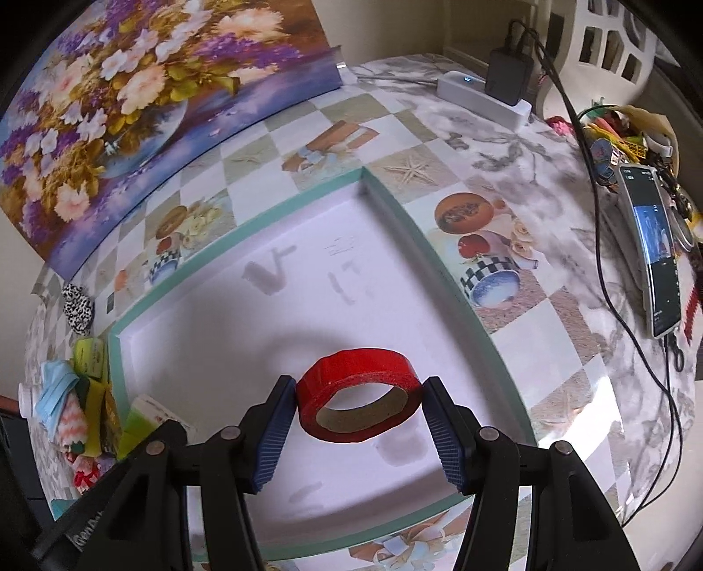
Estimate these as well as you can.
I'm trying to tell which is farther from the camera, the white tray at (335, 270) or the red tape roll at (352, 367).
white tray

